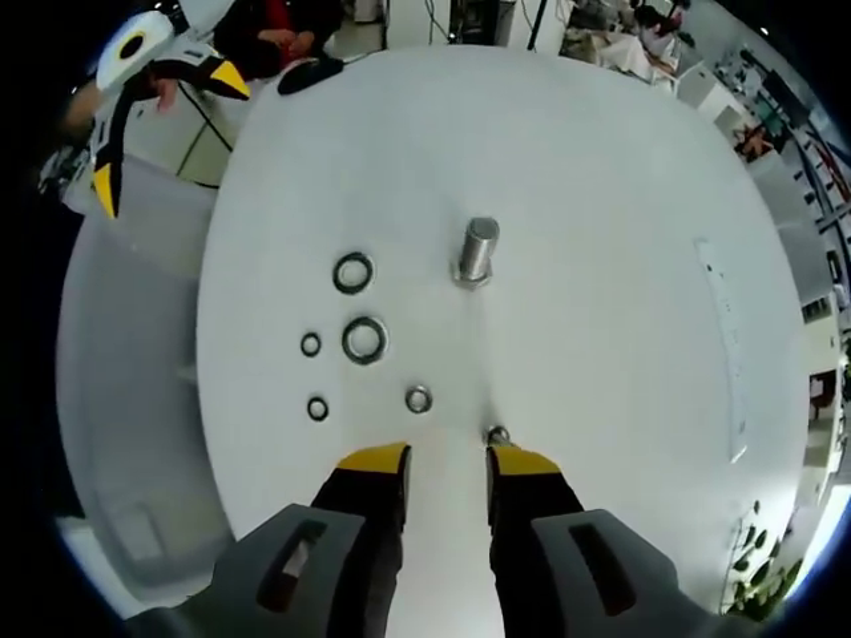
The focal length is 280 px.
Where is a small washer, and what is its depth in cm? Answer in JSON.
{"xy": [355, 258], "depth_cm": 21.5}
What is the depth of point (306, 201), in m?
0.229
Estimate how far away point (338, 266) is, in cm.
21.4
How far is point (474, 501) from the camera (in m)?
0.177
